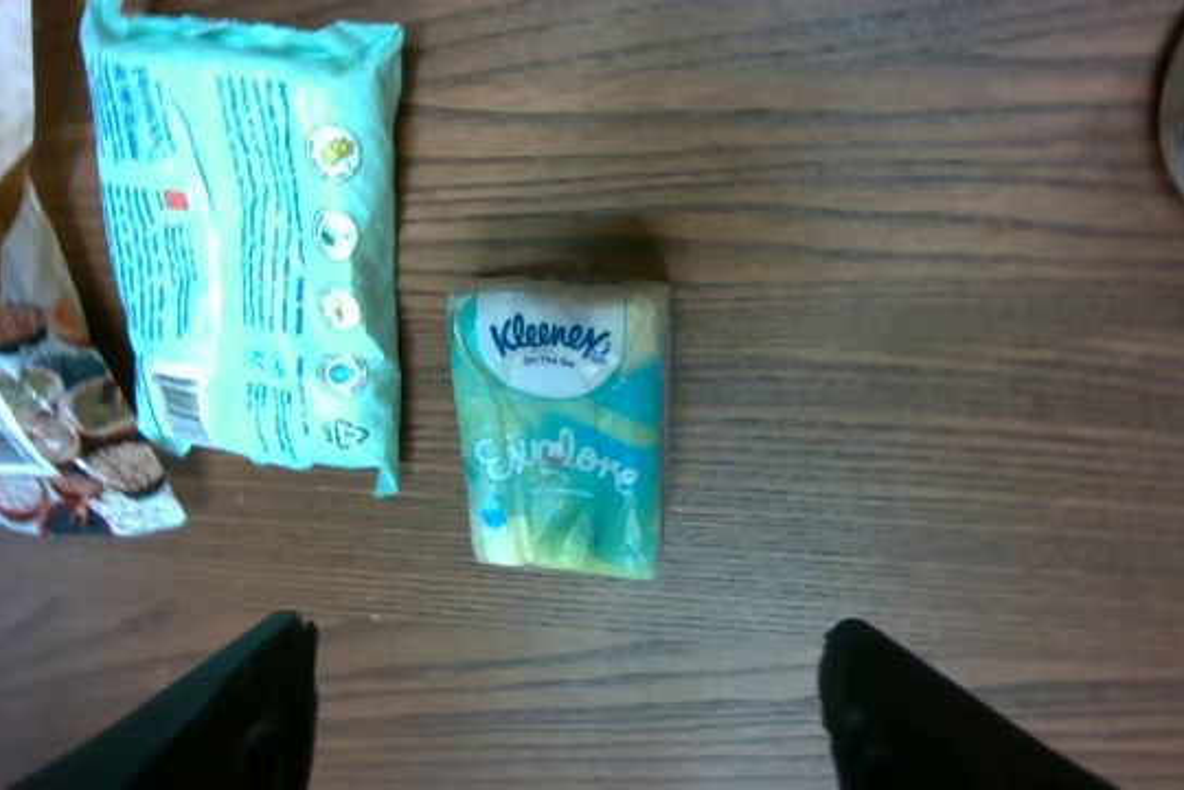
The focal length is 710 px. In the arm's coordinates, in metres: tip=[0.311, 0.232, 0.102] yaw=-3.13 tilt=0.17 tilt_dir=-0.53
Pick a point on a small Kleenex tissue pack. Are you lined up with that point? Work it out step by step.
Small Kleenex tissue pack: pixel (562, 343)
Spot straight below the gripper: (639, 428)
Error right in the image ≈ -0.019 m
Error up in the image ≈ 0.019 m
Image right, in the arm's axes = (cos(yaw), sin(yaw)) = (cos(-3.13), sin(-3.13)) = (-1.000, -0.012)
Image up, in the arm's axes = (-sin(yaw), cos(yaw)) = (0.012, -1.000)
Move = error right × image right + error up × image up = -0.019 × (-1.000, -0.012) + 0.019 × (0.012, -1.000) = (0.019, -0.019) m
New position = tip + move = (0.311, 0.232) + (0.019, -0.019) = (0.330, 0.213) m
Distance to move = √(0.019² + (-0.019)²) = 0.027 m
Lined up (within 0.02 m)? 0.027 ≥ 0.02, so no
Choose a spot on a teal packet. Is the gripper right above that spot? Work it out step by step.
Teal packet: pixel (240, 106)
Spot straight below the gripper: (639, 428)
Error right in the image ≈ -0.093 m
Error up in the image ≈ 0.072 m
Image right, in the arm's axes = (cos(yaw), sin(yaw)) = (cos(-3.13), sin(-3.13)) = (-1.000, -0.012)
Image up, in the arm's axes = (-sin(yaw), cos(yaw)) = (0.012, -1.000)
Move = error right × image right + error up × image up = -0.093 × (-1.000, -0.012) + 0.072 × (0.012, -1.000) = (0.094, -0.071) m
New position = tip + move = (0.311, 0.232) + (0.094, -0.071) = (0.405, 0.161) m
Distance to move = √(0.094² + (-0.071)²) = 0.118 m
Lined up (within 0.02 m)? 0.118 ≥ 0.02, so no
